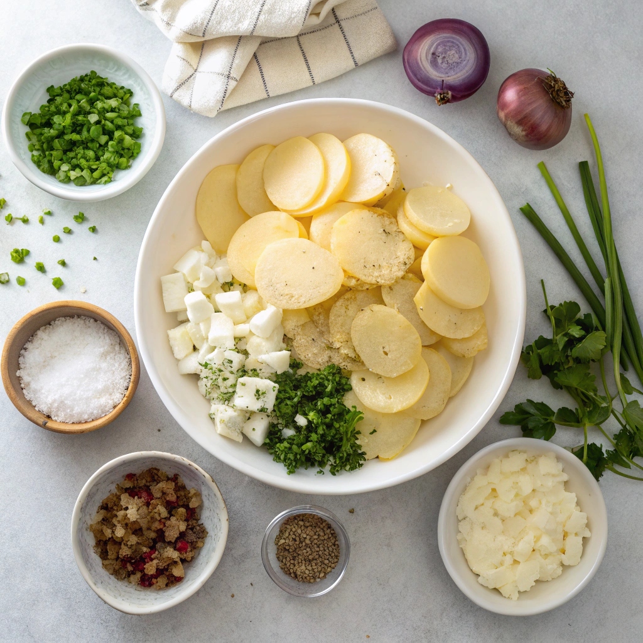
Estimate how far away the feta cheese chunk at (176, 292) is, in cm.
78.0
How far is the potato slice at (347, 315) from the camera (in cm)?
77.9
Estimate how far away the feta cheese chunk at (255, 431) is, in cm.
76.9
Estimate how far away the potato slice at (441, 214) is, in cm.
77.8
